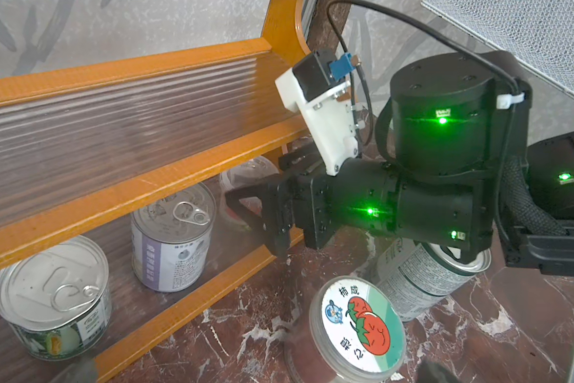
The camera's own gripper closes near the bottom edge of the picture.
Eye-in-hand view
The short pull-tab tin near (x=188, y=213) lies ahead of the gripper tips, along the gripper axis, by 19.2 cm.
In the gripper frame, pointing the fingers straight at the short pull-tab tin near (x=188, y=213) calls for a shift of 5.8 cm to the left and 5.8 cm down.
